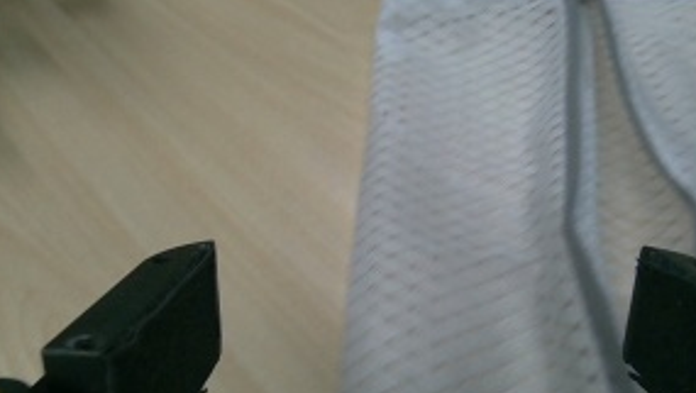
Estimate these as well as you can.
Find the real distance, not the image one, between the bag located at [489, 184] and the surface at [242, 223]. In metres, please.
0.086

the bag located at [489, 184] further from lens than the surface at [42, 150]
no

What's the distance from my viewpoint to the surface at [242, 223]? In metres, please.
0.184

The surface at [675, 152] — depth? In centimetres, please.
17.6

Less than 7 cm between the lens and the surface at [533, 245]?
no

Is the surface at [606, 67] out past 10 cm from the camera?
yes

